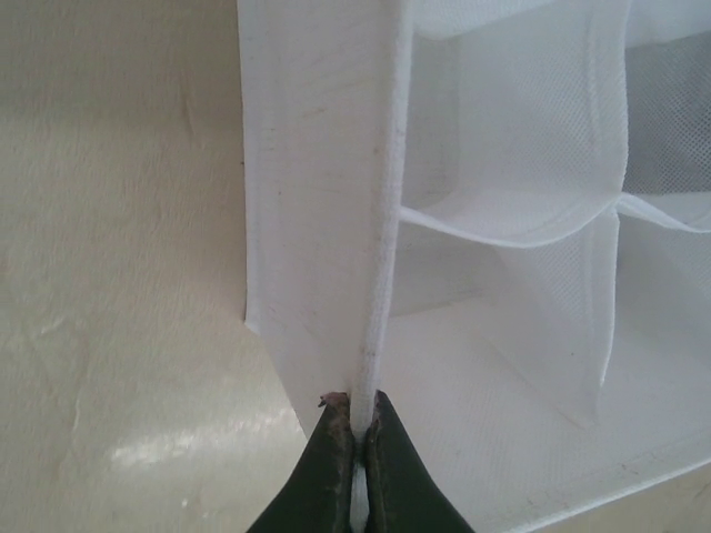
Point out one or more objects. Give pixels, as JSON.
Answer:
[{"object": "organizer", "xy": [323, 167]}]

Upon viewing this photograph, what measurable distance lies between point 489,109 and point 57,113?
5.82 inches

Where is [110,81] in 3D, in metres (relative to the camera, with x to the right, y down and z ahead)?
(-0.074, -0.056, 0.132)

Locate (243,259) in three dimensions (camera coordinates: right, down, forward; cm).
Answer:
(-4.0, -0.2, 16.2)

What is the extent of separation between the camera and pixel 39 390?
144mm

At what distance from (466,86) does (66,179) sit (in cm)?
14.5

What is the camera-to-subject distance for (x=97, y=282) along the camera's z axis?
0.471 feet

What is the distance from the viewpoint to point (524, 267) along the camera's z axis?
190 mm

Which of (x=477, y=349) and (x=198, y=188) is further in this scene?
(x=477, y=349)

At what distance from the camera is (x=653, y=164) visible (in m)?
0.21

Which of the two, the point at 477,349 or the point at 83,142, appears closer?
the point at 83,142

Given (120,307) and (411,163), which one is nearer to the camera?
(120,307)

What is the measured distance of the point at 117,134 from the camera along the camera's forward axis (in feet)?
0.45

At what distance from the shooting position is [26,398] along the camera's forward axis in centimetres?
14.3

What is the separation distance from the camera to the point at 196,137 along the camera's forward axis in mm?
146

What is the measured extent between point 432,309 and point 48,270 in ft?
0.48

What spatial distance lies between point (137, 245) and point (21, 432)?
0.243 feet

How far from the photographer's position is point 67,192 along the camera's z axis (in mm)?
134
